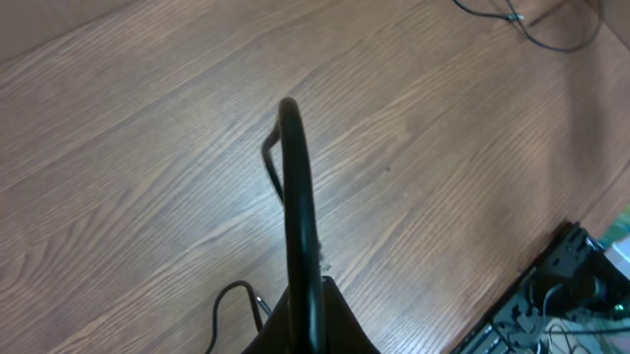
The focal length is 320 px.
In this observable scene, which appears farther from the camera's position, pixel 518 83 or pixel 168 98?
pixel 518 83

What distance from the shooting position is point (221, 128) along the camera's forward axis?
49.8 centimetres

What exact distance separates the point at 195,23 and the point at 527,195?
2.122 ft

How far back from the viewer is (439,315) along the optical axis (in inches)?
19.54

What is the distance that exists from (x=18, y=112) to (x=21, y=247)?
18.9cm

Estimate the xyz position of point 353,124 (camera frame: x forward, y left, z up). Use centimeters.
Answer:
(53.6, -6.4, 8.7)

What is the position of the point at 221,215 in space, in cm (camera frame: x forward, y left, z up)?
(47.2, 13.7, -5.6)

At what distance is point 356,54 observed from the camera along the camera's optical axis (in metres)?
0.56

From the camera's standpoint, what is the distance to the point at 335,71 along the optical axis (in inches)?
21.68

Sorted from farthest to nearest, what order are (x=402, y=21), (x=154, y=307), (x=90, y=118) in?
(x=402, y=21) → (x=90, y=118) → (x=154, y=307)

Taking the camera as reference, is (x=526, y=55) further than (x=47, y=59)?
Yes

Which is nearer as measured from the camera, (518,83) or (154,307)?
(154,307)

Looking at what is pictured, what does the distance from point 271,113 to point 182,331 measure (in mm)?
340

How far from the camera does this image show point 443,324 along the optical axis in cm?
49.4

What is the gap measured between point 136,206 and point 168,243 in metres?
0.07

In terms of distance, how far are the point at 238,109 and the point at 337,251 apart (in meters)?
0.27

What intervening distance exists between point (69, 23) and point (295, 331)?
2.008ft

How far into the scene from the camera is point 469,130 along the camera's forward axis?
1.879 feet

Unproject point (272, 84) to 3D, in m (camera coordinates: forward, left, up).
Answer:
(0.527, 0.069, 0.152)

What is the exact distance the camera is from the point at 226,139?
0.49 m

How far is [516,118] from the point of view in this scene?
59.6 cm

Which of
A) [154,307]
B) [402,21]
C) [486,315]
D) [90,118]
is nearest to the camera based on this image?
[154,307]

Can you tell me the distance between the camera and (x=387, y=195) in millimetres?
521
